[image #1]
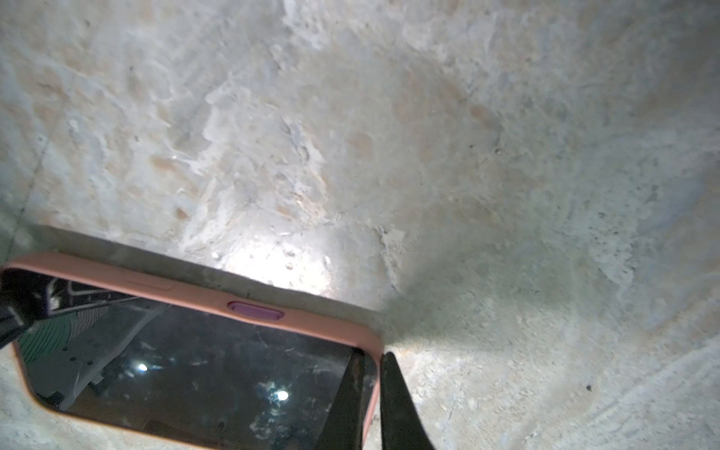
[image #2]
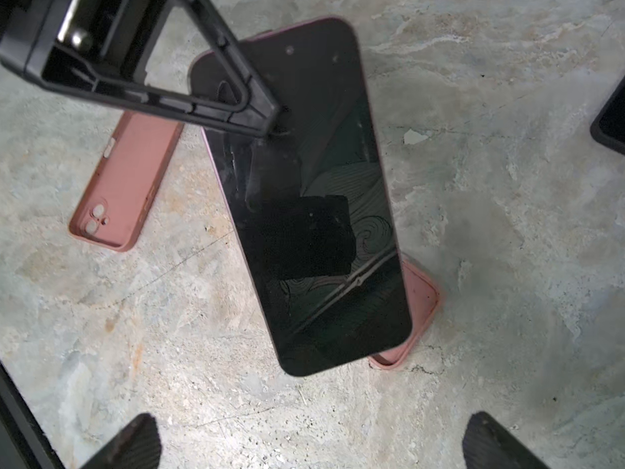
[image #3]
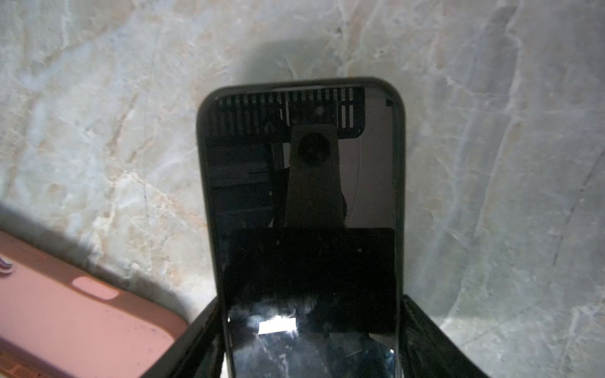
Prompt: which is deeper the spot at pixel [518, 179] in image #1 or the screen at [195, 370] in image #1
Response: Of the spot at pixel [518, 179] in image #1 and the screen at [195, 370] in image #1, the one farther from the camera is the screen at [195, 370] in image #1.

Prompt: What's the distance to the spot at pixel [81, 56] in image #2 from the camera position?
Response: The distance between the camera and the spot at pixel [81, 56] in image #2 comes out to 0.112 metres.

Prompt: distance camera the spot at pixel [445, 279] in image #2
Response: The distance between the lens and the spot at pixel [445, 279] in image #2 is 0.267 metres.

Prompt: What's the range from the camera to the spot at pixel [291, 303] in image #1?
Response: The z-distance from the camera to the spot at pixel [291, 303] in image #1 is 0.101 metres.

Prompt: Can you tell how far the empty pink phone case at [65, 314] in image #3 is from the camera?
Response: The empty pink phone case at [65, 314] in image #3 sits 0.117 metres from the camera.

